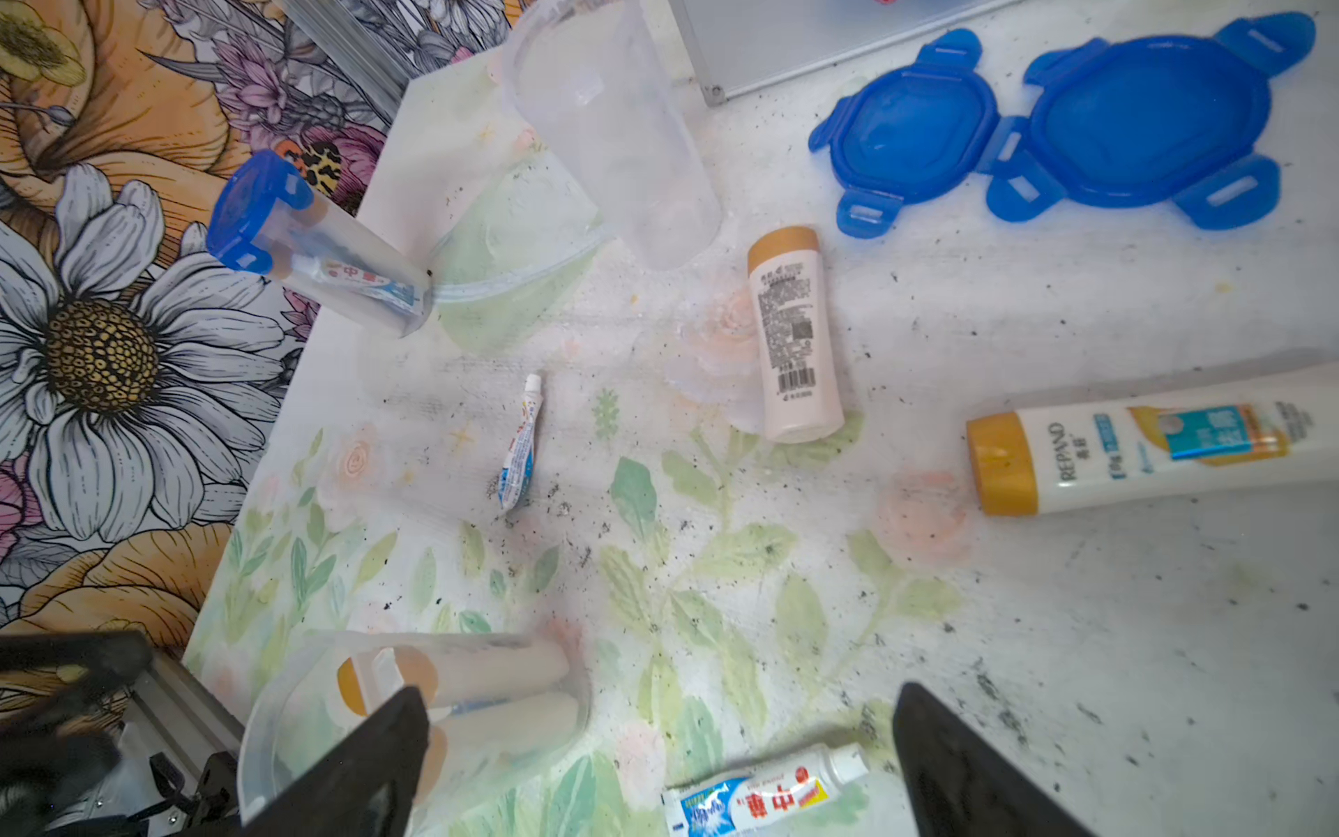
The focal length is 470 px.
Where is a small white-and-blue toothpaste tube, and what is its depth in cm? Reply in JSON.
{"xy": [518, 466], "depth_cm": 33.1}
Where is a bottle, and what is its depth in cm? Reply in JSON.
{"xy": [802, 402], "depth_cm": 24.1}
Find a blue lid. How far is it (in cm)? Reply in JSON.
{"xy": [267, 181], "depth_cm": 33.1}
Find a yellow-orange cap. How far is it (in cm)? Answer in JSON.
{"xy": [997, 440], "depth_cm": 20.3}
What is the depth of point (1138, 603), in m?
0.19
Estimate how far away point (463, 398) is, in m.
0.40
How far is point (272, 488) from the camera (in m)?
0.50
